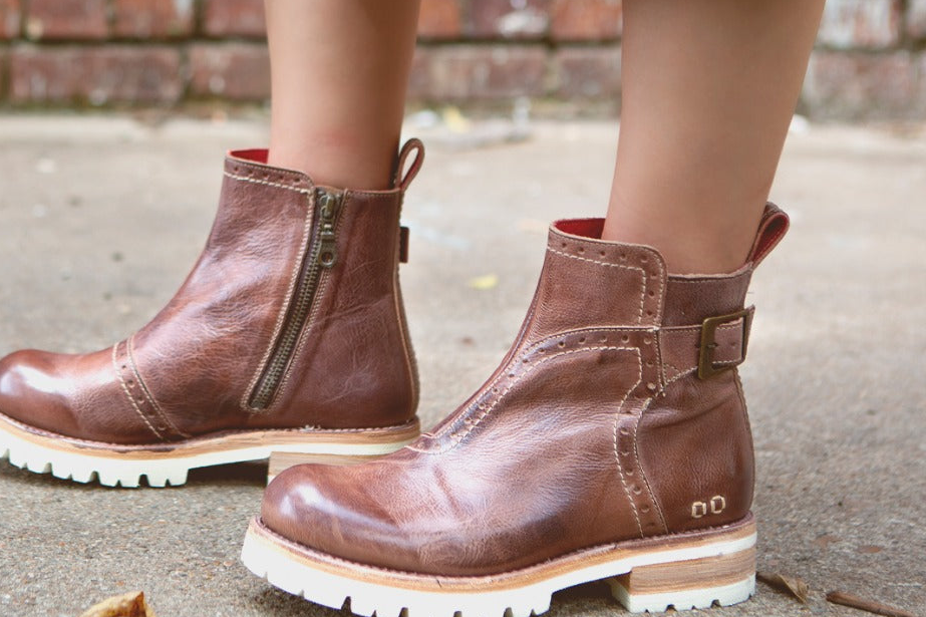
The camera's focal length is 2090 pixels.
Jaw opening for the brass buckle on boot at (x=712, y=345)? [inches]
=> Roughly 1.1 inches
How long is it, the brown leather ankle boot at (x=551, y=460)? [inches]
=> Roughly 13.4 inches
